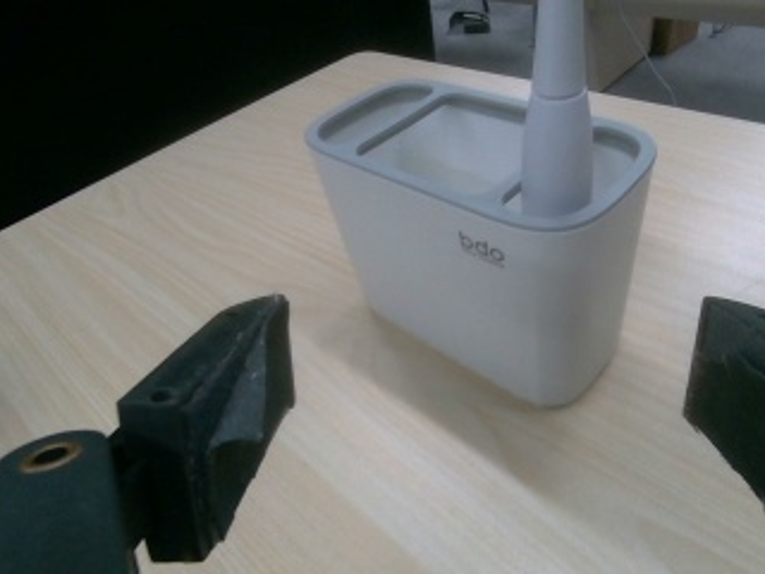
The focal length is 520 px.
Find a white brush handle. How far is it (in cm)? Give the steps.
Position in the image: (558, 113)
Endpoints: (529, 108), (589, 108)
Apparent span = 589 - 529 = 60 px
True span ≈ 1.7 cm
Distance from the camera = focal length × true span / apparent span = 520 × 1.7 / 60 = 14.7 cm
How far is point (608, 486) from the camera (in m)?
0.216
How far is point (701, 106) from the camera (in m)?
1.579
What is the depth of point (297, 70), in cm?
113.8
